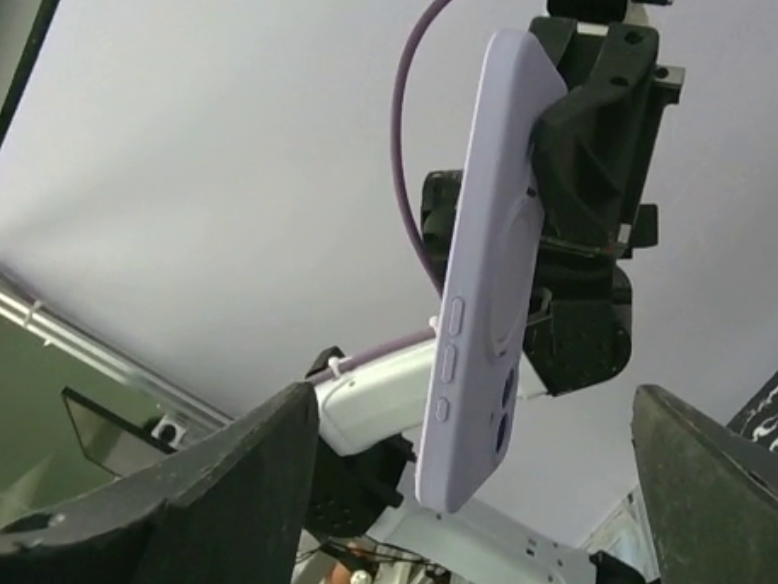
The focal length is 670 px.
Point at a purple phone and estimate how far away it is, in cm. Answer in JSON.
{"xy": [499, 211], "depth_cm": 19.5}
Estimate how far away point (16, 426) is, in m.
2.791
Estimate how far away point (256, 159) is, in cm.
79.3
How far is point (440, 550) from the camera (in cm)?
53.8
